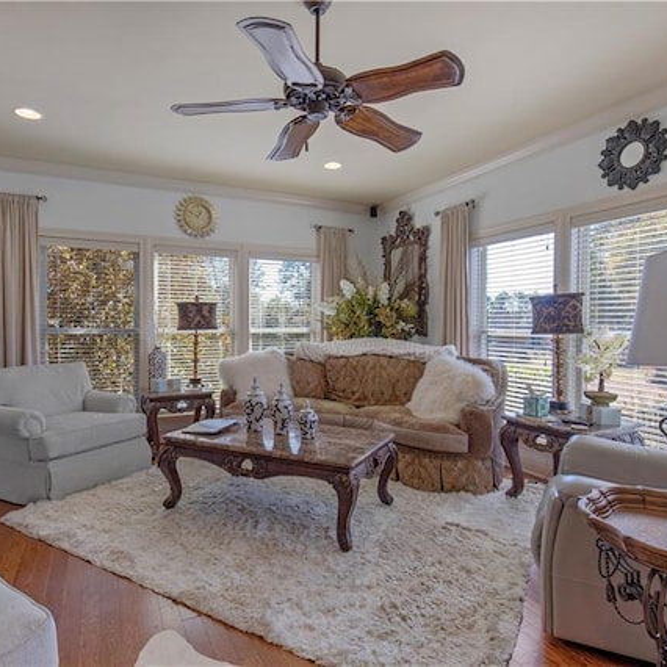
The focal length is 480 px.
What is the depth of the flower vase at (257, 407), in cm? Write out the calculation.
Endpoints: (255, 377), (255, 432)
Physical size ≈ 36.9 cm
Apparent size = 432 - 377 = 55 px
Depth = focal length × physical size / apparent size = 480 × 36.9 / 55 = 322.0 cm
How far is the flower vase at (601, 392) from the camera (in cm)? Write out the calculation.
Endpoints: (598, 377), (615, 401)
Physical size ≈ 18.4 cm
Apparent size = √((615 - 598)² + (401 - 377)²) = 29 px
Depth = focal length × physical size / apparent size = 480 × 18.4 / 29 = 304.6 cm
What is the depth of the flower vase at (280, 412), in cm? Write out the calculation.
Endpoints: (282, 383), (282, 434)
Physical size ≈ 33.3 cm
Apparent size = 434 - 383 = 51 px
Depth = focal length × physical size / apparent size = 480 × 33.3 / 51 = 313.4 cm
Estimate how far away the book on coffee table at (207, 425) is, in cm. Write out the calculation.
Endpoints: (186, 427), (235, 426)
Physical size ≈ 32.6 cm
Apparent size = √((235 - 186)² + (427 - 426)²) = 49 px
Depth = focal length × physical size / apparent size = 480 × 32.6 / 49 = 319.3 cm
